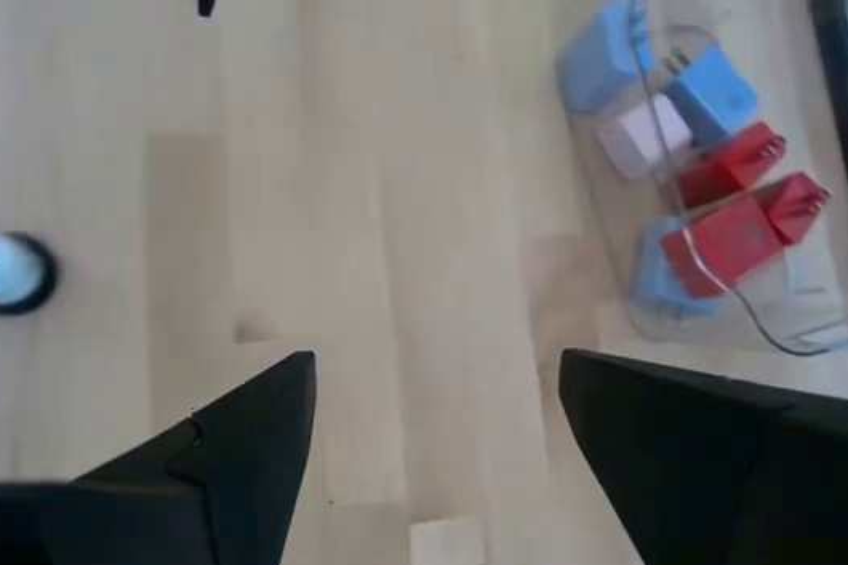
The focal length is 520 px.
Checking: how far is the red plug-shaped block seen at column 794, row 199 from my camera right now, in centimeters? Approximately 32.6 cm.
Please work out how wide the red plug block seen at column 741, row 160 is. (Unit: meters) Approximately 0.030 m.
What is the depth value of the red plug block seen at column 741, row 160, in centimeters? Approximately 32.4 cm.
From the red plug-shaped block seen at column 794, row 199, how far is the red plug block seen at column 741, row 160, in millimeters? Approximately 42 mm.
